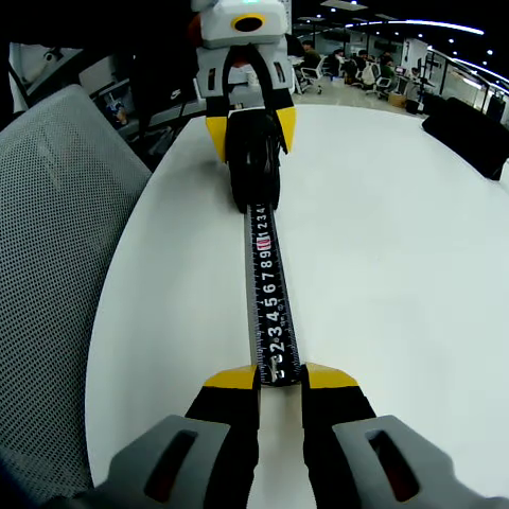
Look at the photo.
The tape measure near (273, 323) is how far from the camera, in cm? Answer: The tape measure near (273, 323) sits about 13.4 cm away.
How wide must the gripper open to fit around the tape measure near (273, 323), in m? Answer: Around 0.023 m across.
